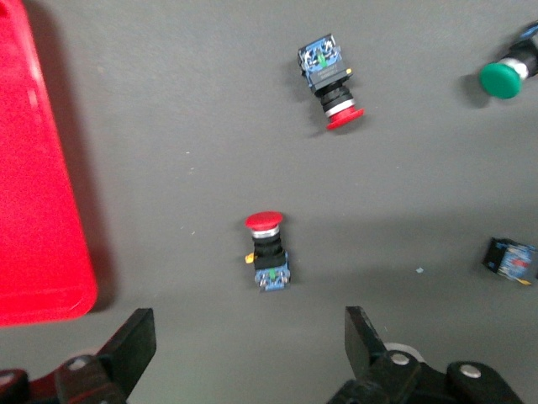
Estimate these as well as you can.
Query: Does dragging the red tray near column 47, row 281 leftward take it away from the middle of the image?
Options: no | yes
Result: yes
Query: Pulling the red tray near column 47, row 281 to centre it in the picture: is the leading edge its right or left side?
Options: right | left
Result: right
